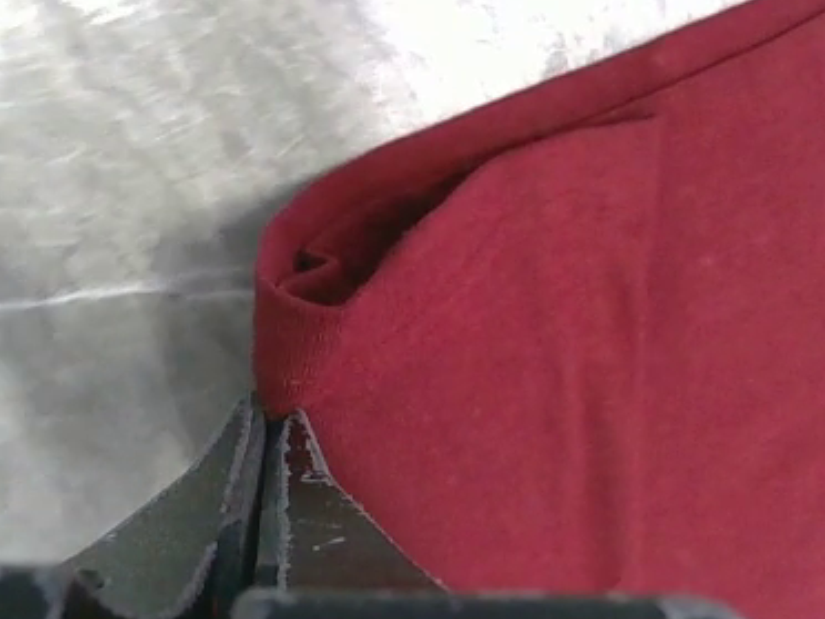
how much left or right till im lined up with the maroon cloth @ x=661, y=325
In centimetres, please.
About 10.1 cm to the right.

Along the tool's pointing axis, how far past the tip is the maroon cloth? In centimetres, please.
Around 6.8 cm to go.

